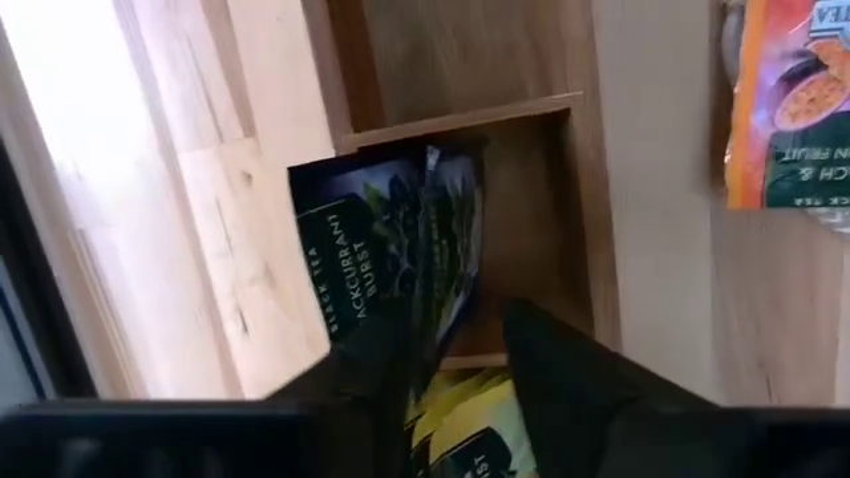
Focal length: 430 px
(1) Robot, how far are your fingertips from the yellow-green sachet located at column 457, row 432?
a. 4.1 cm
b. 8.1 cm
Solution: a
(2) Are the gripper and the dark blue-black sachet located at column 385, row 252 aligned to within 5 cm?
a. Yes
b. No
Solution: a
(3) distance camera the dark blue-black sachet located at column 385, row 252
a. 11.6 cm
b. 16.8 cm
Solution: a
